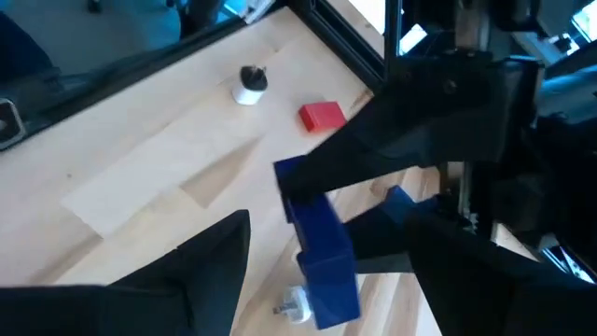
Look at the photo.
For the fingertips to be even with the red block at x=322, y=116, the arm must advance 299 mm.
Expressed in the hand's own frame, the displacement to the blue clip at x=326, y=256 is 4 mm to the left, 0 mm down and 21 mm back.
